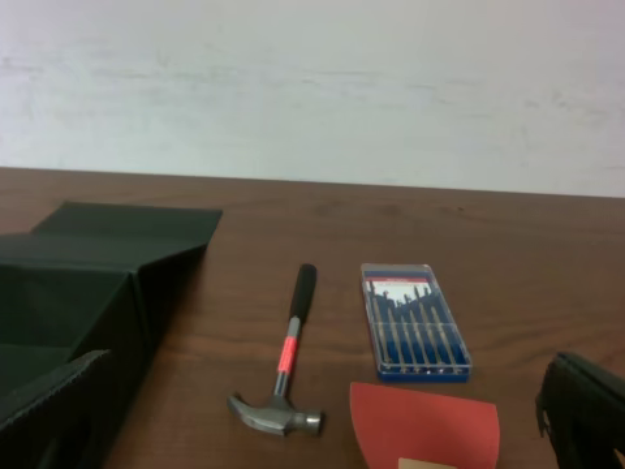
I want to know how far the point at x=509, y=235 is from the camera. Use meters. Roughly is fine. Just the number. 0.51
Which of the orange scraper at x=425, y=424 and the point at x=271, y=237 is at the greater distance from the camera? point at x=271, y=237
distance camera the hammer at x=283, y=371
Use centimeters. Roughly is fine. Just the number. 30
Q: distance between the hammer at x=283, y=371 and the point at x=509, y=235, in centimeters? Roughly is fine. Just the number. 35
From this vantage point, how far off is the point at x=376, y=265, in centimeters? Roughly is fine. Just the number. 43
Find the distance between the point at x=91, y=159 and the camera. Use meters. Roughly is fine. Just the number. 0.61
